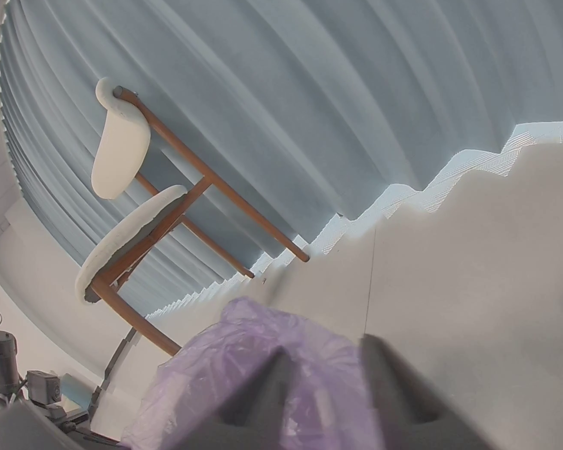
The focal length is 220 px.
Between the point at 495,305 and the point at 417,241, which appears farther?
the point at 417,241

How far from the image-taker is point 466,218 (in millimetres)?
345

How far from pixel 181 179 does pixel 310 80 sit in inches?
22.58

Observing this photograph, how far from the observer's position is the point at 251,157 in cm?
63.4

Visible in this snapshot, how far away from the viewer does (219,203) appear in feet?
2.622

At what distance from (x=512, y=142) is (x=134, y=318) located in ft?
2.963

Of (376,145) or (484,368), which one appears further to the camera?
(376,145)

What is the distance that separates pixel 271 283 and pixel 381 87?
0.695 metres

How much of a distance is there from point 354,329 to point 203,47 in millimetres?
687

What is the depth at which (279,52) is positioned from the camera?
1.499ft

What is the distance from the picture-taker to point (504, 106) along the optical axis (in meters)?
0.300

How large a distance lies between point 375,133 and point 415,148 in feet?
0.327

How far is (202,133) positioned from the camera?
0.595m

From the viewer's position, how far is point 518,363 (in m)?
0.136

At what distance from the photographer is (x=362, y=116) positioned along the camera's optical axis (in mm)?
452

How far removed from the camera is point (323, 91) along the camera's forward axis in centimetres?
49.3

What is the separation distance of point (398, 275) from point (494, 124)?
38.9 centimetres

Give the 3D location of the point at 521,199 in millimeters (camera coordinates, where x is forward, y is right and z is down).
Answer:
(258, 430, -52)

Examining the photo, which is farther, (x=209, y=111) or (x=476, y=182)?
(x=209, y=111)

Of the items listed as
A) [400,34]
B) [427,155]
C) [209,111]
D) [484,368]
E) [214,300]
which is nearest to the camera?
[484,368]

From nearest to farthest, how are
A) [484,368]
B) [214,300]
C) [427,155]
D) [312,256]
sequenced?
[484,368] → [427,155] → [312,256] → [214,300]

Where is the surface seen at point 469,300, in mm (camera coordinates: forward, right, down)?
(243, 271, 114)

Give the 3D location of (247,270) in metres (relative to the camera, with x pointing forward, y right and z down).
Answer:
(0.975, -0.149, 0.197)
